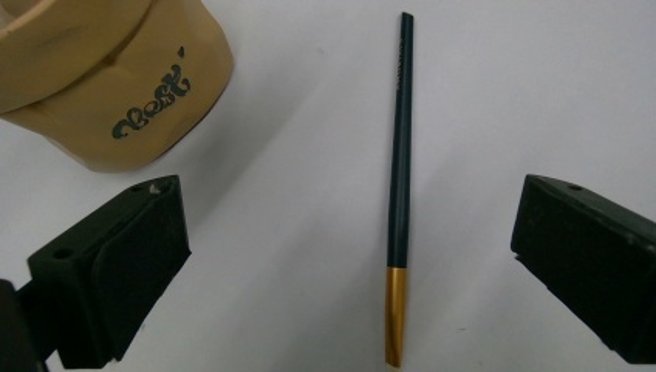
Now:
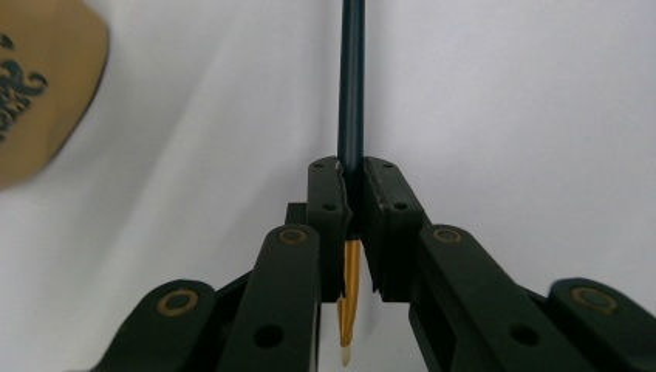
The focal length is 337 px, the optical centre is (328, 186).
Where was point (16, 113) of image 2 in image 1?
[163, 105]
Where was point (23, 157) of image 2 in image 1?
[148, 144]
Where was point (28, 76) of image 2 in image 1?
[182, 80]
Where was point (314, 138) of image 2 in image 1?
[384, 168]
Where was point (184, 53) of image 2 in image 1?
[288, 88]
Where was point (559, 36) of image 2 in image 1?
[607, 111]
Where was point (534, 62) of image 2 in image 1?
[585, 130]
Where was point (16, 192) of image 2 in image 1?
[124, 178]
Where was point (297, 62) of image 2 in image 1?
[378, 106]
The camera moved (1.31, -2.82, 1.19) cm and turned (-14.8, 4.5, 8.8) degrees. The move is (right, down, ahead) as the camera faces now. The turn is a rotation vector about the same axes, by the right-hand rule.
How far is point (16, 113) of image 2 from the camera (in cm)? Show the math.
Same point in image 1: (163, 105)
Lens distortion: small
Corrected for the turn = (163, 105) rotated by (14.8, -4.5, -8.8) degrees = (91, 32)
Parallax in y = 32 - 113 = -81 px
Pixels from centre = 32 - 186 = -154 px
Depth = (focal length * move down - pixels from centre * move ahead) / parallax = (337 * (-2.82) - (-154) * 1.19) / (-81) = (-950.34 - (-183.26)) / (-81) = -767.08 / (-81) = 9.5 cm
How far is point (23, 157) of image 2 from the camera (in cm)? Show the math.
Same point in image 1: (148, 144)
Lens distortion: small
Corrected for the turn = (148, 144) rotated by (14.8, -4.5, -8.8) degrees = (88, 81)
Parallax in y = 81 - 157 = -76 px
Pixels from centre = 81 - 186 = -105 px
Depth = (focal length * move down - pixels from centre * move ahead) / parallax = (337 * (-2.82) - (-105) * 1.19) / (-76) = (-950.34 - (-124.95)) / (-76) = -825.39 / (-76) = 10.9 cm
